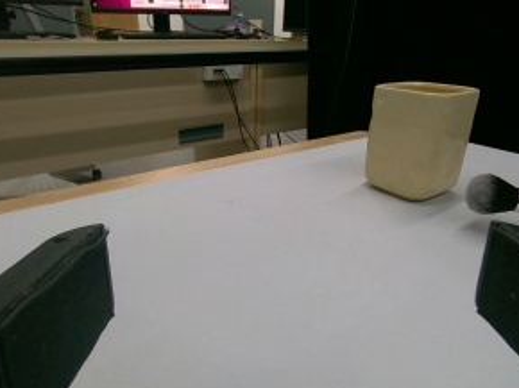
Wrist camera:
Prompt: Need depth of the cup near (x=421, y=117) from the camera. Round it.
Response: approx. 14 inches

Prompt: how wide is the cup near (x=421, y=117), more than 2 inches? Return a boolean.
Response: true

